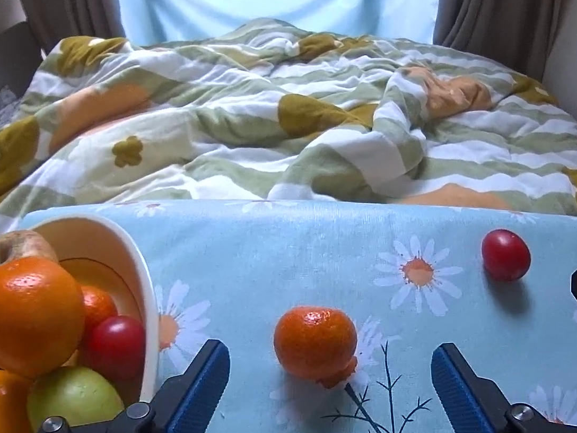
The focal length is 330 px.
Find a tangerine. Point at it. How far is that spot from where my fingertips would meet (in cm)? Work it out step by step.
Where the fingertips would meet: at (331, 345), depth ≈ 13.1 cm
Tangerine: at (314, 341), depth ≈ 13.5 cm
Forward = object depth − fingertip depth = 13.5 − 13.1 = 0.4 cm
Right of the fingertips ≈ -0.7 cm
Down from the fingertips ≈ -0.1 cm
Total distance = √(forward² + right² + down²) = √(0.4² + (-0.7)² + (-0.1)²) = 0.8 cm
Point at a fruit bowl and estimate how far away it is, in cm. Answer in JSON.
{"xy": [102, 257], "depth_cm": 17.3}
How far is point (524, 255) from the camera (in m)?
0.175
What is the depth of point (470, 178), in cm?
50.9
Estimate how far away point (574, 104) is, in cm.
79.2
